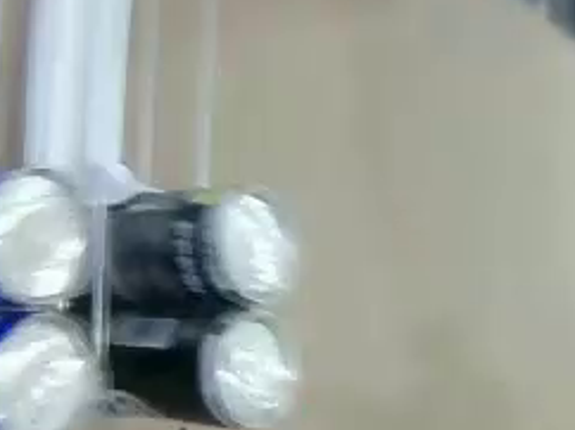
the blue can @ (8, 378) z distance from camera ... 28 cm
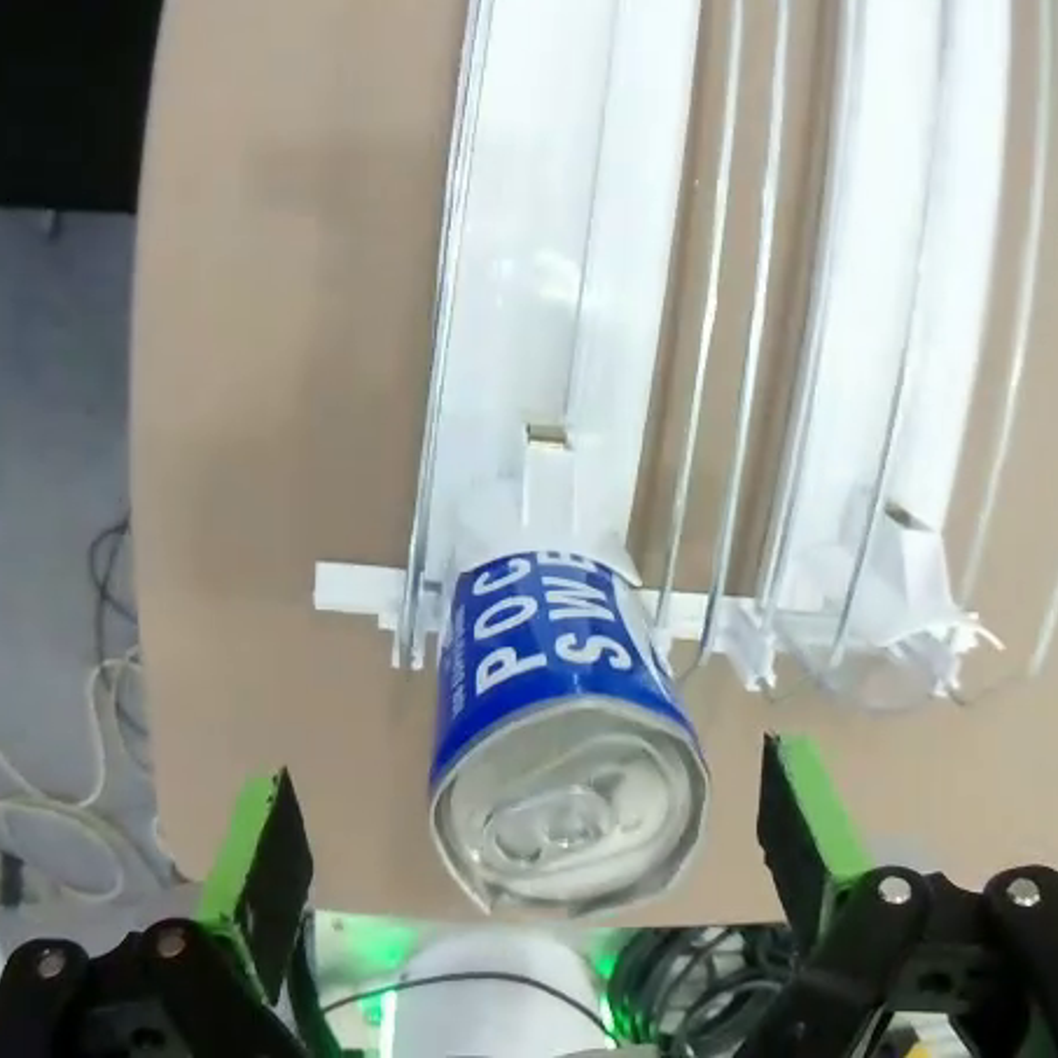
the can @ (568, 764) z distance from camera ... 14 cm
